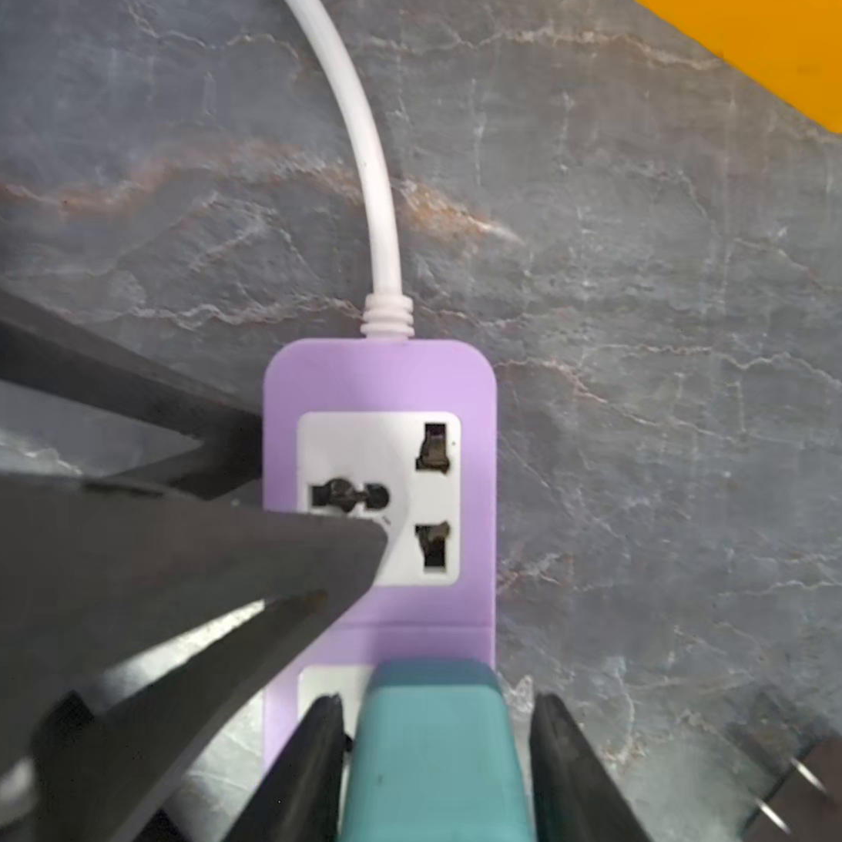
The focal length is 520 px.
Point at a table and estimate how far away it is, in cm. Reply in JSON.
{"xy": [810, 464], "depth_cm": 14.1}
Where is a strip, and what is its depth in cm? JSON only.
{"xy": [380, 375], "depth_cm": 10.8}
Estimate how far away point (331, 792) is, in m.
0.080
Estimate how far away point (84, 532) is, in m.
0.049
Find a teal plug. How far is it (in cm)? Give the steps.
Location: (432, 791)
Edges: (346, 784), (524, 784)
Size in the image = 524 - 346 = 178 px
Actual size ≈ 2.6 cm
Depth = focal length * actual size / size in the image = 520 * 2.6 / 178 = 7.6 cm
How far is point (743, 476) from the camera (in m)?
0.140
